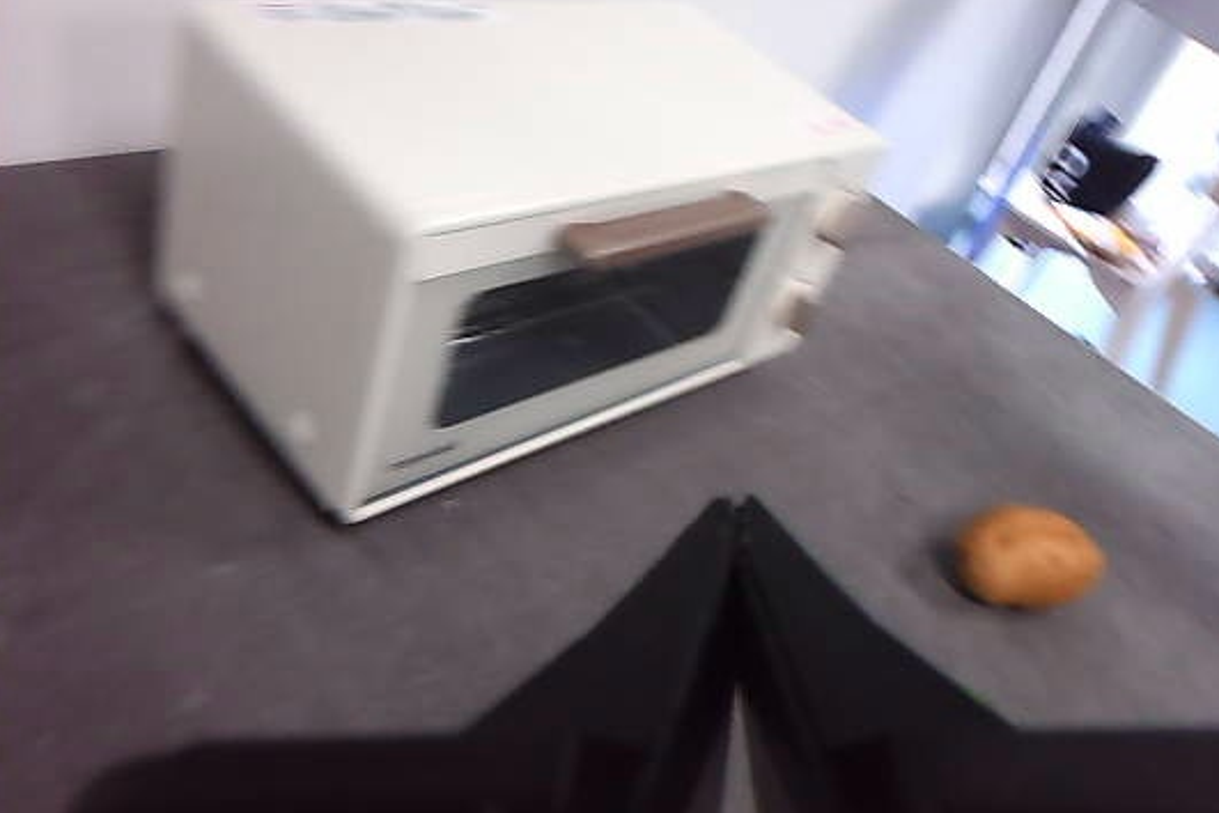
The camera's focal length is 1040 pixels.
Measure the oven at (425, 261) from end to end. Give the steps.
Actual span ≈ 41.2 cm
Endpoints: (157, 261), (839, 261)
Apparent span = 839 − 157 = 682 px
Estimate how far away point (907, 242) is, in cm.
104.9
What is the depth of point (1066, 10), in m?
1.758
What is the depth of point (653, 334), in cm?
62.6
